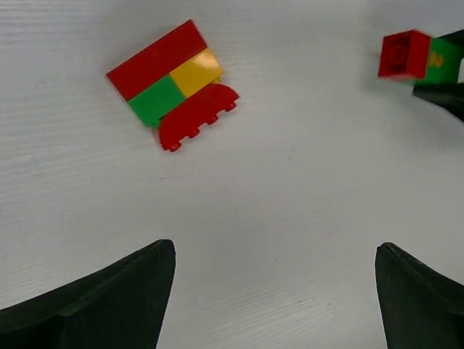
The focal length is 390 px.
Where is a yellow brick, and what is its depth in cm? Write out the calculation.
Pixel: (203, 68)
Edges: (178, 85), (217, 60)
Apparent span = √((217 − 178)² + (85 − 60)²) = 46 px
Physical span ≈ 3.1 cm
Depth = focal length × physical span ÷ apparent span = 390 × 3.1 ÷ 46 = 26.3 cm
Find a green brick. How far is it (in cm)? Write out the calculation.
Pixel: (156, 101)
Edges: (139, 117), (178, 89)
Apparent span = √((178 − 139)² + (117 − 89)²) = 48 px
Physical span ≈ 3.0 cm
Depth = focal length × physical span ÷ apparent span = 390 × 3.0 ÷ 48 = 24.4 cm
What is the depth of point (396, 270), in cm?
11.9
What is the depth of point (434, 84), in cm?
29.5
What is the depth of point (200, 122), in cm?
25.9
